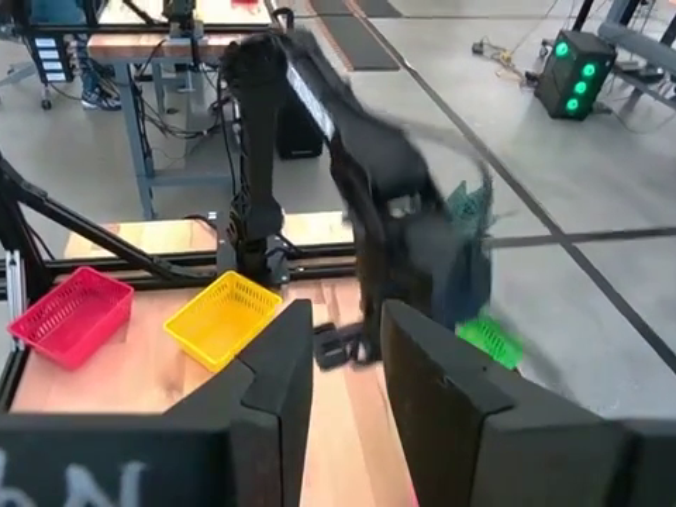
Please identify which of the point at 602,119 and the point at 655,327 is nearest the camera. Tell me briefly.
I'd say the point at 655,327.

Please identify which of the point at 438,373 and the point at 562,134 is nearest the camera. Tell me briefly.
I'd say the point at 438,373.

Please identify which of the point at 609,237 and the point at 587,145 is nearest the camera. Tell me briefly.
I'd say the point at 609,237.

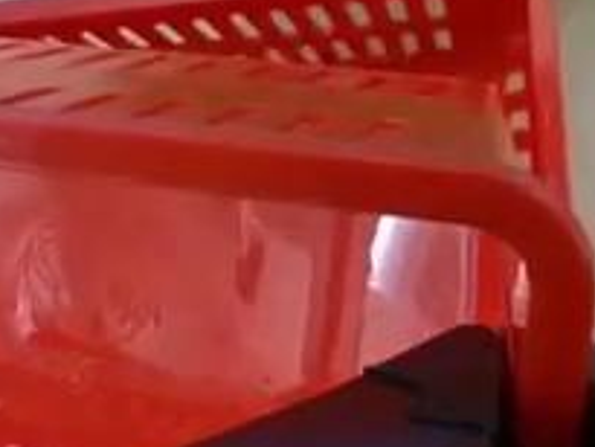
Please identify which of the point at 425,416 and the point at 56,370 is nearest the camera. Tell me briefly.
I'd say the point at 425,416.

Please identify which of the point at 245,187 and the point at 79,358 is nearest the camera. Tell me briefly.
I'd say the point at 245,187.

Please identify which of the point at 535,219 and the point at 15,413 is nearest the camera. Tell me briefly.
I'd say the point at 535,219.

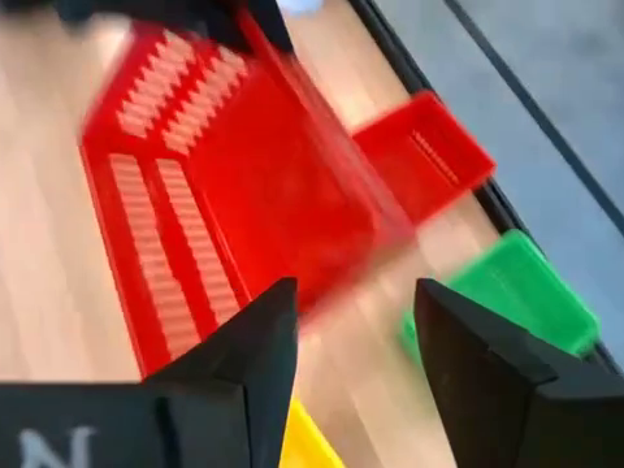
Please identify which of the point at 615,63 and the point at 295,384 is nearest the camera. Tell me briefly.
I'd say the point at 295,384.

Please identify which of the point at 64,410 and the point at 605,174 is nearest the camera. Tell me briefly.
I'd say the point at 64,410.

